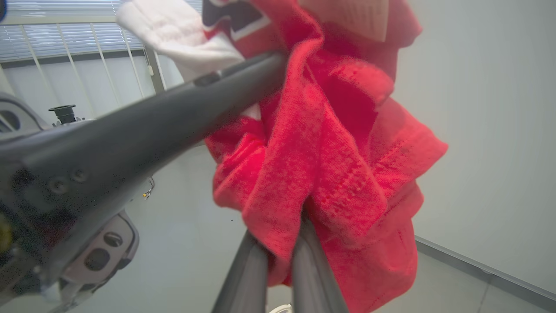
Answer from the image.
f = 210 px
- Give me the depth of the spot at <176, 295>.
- Somewhere near 57.7 centimeters.
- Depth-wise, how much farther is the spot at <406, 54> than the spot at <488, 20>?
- The spot at <406, 54> sits 13.7 centimeters further back.
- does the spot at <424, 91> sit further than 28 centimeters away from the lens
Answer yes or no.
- Yes
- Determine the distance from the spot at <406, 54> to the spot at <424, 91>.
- That's roughly 11.1 centimeters.
